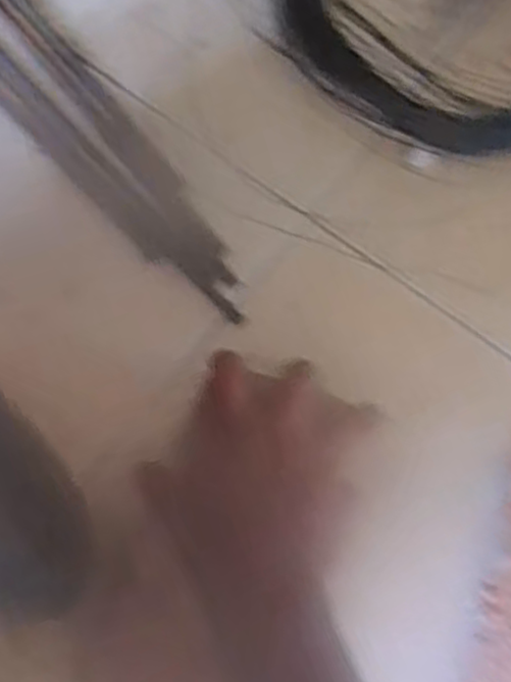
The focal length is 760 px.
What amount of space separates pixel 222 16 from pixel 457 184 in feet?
0.789

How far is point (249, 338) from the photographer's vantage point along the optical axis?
0.551 meters

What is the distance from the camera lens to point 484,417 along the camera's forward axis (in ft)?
1.731

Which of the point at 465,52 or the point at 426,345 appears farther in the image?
the point at 465,52

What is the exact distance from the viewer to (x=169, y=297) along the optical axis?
0.563 m

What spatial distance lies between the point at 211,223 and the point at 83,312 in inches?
4.54

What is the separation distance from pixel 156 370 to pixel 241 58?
0.263 m

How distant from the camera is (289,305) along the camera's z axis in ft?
1.825

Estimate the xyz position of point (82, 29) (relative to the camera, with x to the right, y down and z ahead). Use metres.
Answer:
(-0.145, -0.260, 0.630)

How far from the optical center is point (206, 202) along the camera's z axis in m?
0.579

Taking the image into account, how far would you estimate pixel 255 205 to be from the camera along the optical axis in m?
0.578

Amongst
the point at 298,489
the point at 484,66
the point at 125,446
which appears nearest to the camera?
the point at 298,489

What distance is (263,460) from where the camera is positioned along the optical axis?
43.8 cm

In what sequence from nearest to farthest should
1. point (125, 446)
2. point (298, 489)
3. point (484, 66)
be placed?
1. point (298, 489)
2. point (125, 446)
3. point (484, 66)

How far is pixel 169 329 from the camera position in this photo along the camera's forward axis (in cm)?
55.8

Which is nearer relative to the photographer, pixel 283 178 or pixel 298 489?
pixel 298 489

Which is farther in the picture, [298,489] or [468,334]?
[468,334]

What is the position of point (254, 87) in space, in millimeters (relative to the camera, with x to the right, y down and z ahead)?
(-1, -204, 603)

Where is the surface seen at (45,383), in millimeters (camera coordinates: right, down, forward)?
(-148, 29, 551)

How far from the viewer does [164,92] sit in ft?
2.001

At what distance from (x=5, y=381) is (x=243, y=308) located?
0.174 meters

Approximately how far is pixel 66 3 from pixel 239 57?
15.8 cm

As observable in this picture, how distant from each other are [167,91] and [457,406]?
13.20 inches
